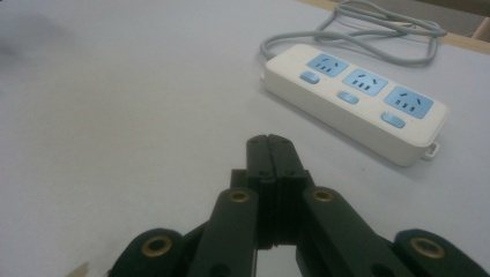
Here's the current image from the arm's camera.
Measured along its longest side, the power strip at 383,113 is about 16 cm.
